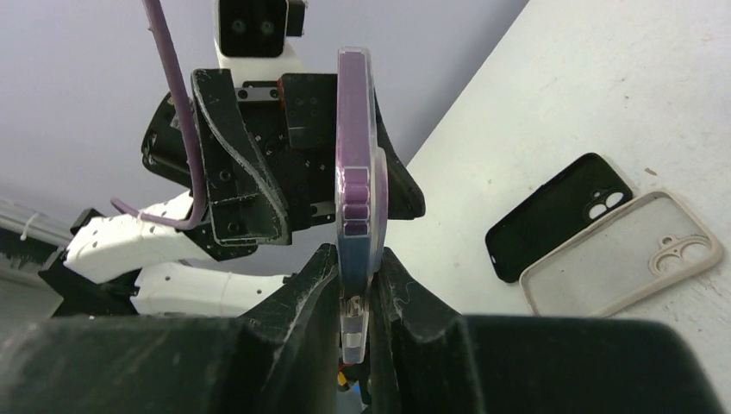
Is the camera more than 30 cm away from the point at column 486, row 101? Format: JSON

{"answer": true}

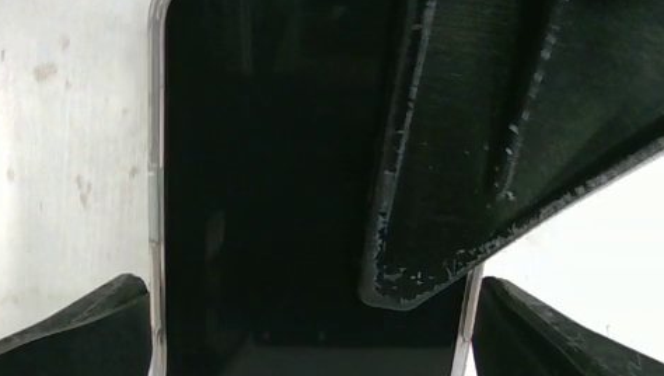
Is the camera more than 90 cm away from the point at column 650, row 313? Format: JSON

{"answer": false}

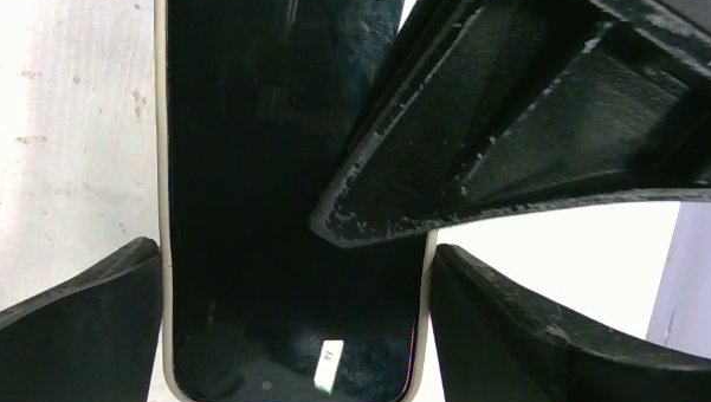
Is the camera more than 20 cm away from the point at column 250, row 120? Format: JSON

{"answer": false}

